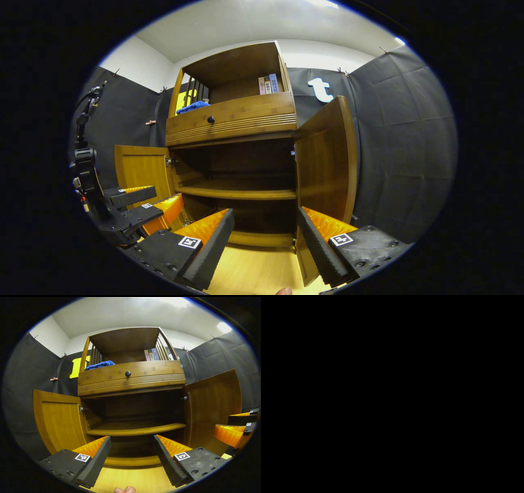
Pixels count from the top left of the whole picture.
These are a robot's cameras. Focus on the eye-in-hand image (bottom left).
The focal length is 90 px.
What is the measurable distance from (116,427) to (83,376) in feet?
1.353

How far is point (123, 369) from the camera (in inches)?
16.43

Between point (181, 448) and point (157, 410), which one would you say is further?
point (157, 410)

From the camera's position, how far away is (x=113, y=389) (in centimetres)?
40.5

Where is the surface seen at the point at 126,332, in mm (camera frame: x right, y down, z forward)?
(-34, -580, 545)

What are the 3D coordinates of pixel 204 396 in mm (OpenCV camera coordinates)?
(275, 4, 239)

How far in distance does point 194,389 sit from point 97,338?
2.670 feet

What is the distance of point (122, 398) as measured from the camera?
77.8 centimetres

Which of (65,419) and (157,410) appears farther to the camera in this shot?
(157,410)

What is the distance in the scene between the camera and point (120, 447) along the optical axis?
2.287ft

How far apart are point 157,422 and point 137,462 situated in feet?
1.191

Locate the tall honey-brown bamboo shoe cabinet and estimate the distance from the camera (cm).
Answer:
(130, 378), 40.6 cm

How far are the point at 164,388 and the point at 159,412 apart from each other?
425 millimetres

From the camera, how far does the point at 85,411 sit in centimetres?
46.1

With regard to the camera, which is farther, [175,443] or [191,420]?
[191,420]

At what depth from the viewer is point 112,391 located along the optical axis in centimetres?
40.6

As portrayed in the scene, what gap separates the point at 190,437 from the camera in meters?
0.302

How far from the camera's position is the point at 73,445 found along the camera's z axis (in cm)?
26.3
